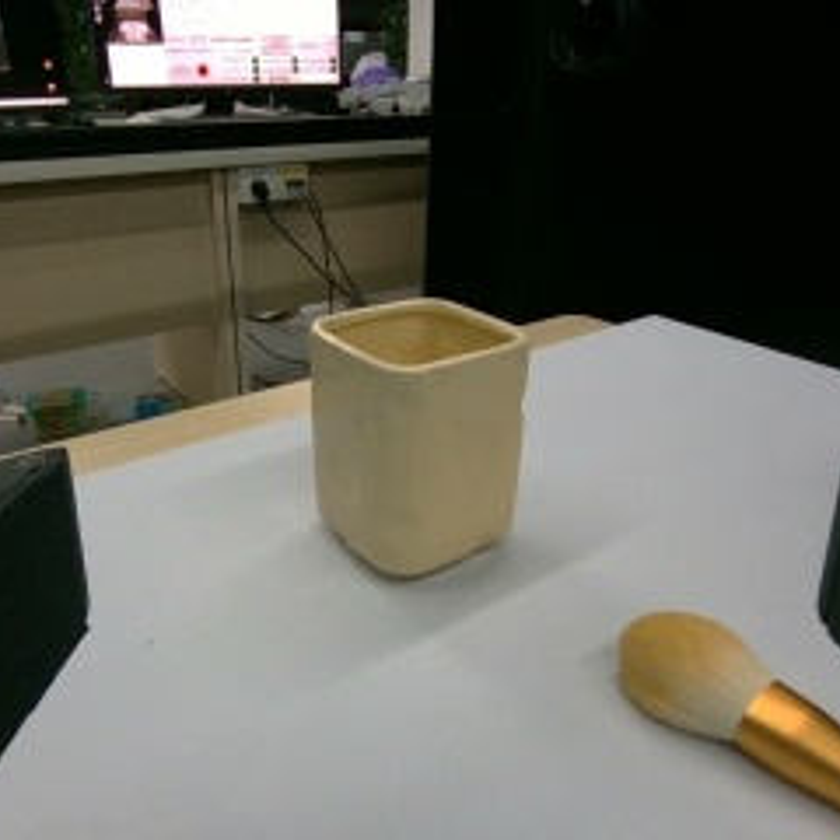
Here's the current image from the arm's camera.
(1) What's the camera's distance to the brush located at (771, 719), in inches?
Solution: Roughly 10.0 in from the viewpoint.
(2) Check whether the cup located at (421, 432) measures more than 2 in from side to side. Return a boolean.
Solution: True
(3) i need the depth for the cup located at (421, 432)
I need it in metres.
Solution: Maybe 0.316 m.
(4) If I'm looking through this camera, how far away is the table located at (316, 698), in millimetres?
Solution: I'd say 291 mm.
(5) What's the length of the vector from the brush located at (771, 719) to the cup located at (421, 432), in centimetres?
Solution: Around 16.2 cm.
